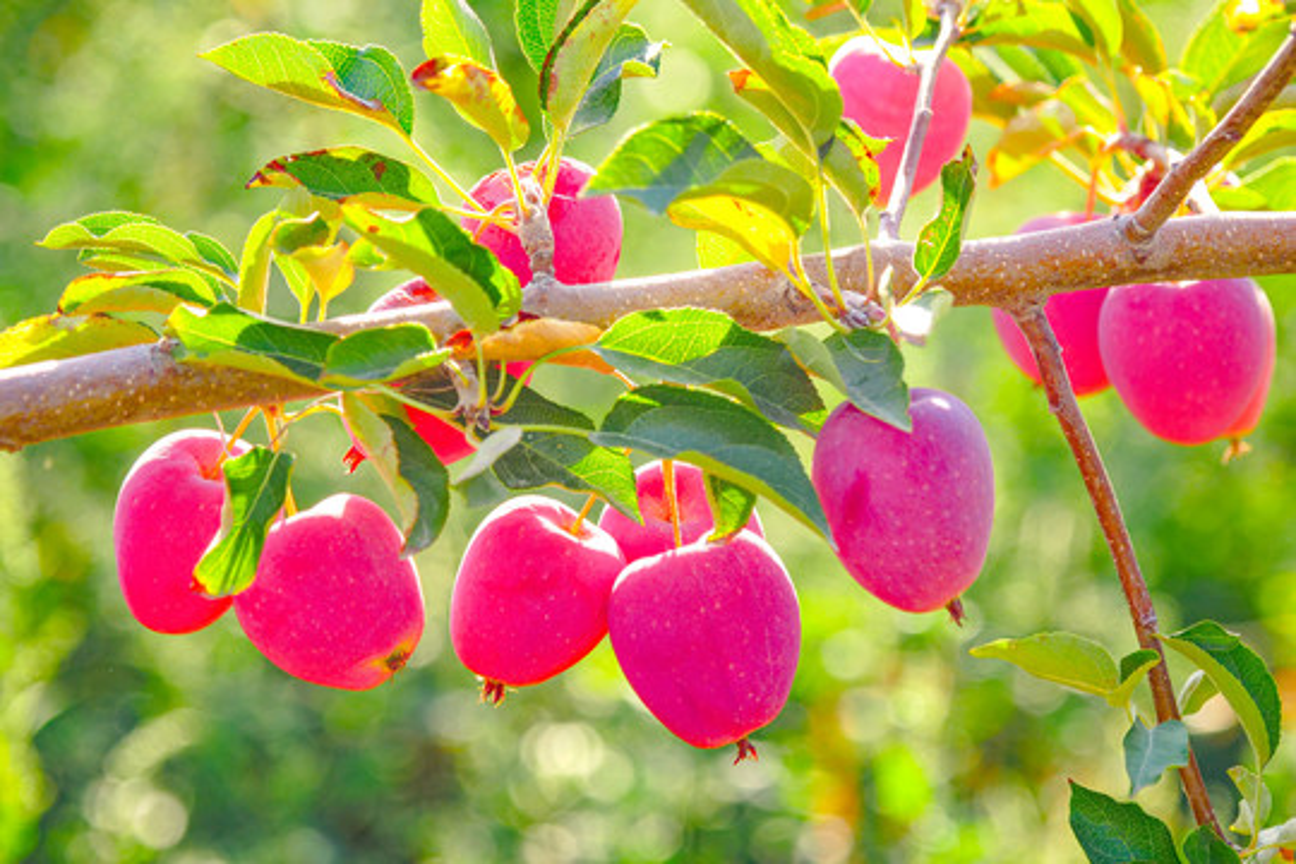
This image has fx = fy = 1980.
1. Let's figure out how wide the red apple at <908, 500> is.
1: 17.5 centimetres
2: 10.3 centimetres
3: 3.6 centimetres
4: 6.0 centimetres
3
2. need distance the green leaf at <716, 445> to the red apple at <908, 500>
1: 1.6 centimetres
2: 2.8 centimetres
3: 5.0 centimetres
3
